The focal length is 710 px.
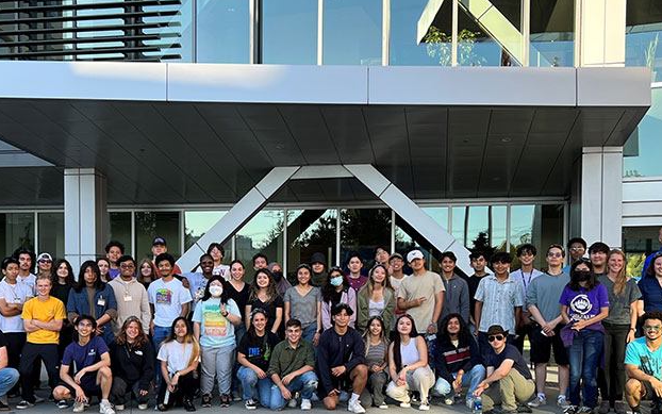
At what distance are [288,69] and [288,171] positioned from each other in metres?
4.01

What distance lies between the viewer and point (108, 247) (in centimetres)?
866

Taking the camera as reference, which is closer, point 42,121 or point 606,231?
point 42,121

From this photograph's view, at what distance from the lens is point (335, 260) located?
16.9m

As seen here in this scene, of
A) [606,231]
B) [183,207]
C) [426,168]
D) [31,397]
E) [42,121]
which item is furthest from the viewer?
[183,207]

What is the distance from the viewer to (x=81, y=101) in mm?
8286

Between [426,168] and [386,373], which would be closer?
[386,373]

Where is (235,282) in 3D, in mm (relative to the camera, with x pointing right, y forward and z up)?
(-1133, 8284, -898)

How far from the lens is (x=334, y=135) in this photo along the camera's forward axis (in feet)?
33.8

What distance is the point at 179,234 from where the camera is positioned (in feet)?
57.9

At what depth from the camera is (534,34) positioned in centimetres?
1156

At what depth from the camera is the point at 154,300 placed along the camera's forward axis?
816 cm

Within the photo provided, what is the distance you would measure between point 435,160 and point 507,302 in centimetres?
442

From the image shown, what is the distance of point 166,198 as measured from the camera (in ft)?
54.7

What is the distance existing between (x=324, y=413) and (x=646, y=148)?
755 centimetres

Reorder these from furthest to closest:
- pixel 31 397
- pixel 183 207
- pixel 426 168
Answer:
1. pixel 183 207
2. pixel 426 168
3. pixel 31 397

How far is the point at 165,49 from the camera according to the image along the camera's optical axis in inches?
464

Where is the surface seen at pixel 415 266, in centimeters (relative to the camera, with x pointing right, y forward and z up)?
(101, 862, -73)

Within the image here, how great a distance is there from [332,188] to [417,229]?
3.47m

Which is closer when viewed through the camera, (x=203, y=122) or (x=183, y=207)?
(x=203, y=122)

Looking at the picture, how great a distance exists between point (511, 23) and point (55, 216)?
12.2m

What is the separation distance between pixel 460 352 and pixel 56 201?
12786mm

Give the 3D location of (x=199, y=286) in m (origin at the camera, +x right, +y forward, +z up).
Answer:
(-1.63, 8.63, -0.99)
